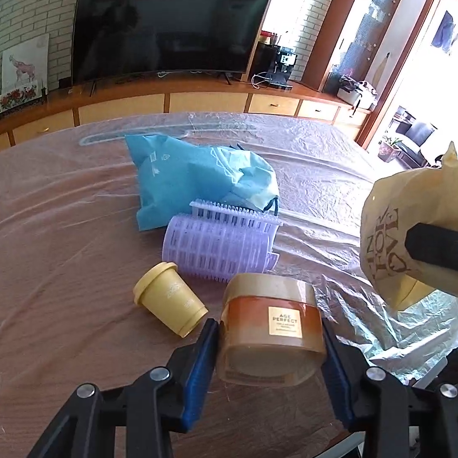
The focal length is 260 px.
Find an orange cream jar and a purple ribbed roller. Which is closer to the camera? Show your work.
Orange cream jar: pixel (273, 327), depth ≈ 9.6 cm
Purple ribbed roller: pixel (223, 244), depth ≈ 16.7 cm
Compare the depths: 9.6 < 16.7
Closer to the camera: orange cream jar
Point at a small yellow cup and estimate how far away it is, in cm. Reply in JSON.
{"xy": [169, 298], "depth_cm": 14.2}
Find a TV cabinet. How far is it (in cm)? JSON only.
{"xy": [123, 107], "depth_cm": 112.3}
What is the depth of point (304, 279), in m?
0.213
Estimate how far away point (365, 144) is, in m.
2.352
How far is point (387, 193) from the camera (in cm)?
14.4
